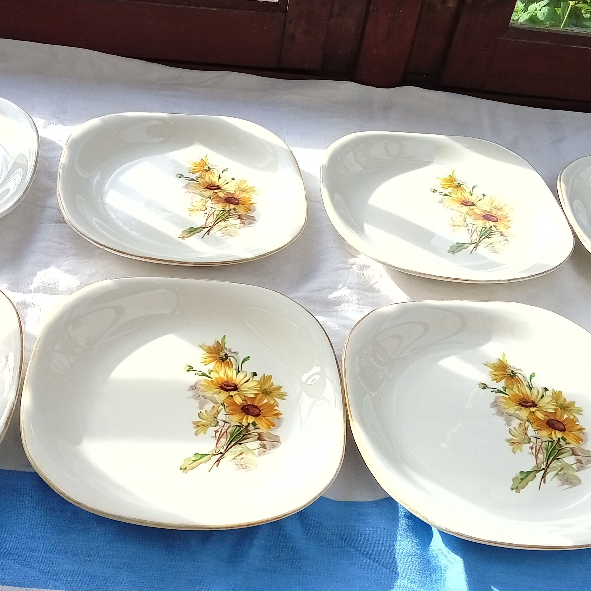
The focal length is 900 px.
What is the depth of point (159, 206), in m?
0.856
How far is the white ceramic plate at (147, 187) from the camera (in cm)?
86.9
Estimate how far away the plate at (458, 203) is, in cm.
88.9
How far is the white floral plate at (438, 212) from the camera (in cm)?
88.9
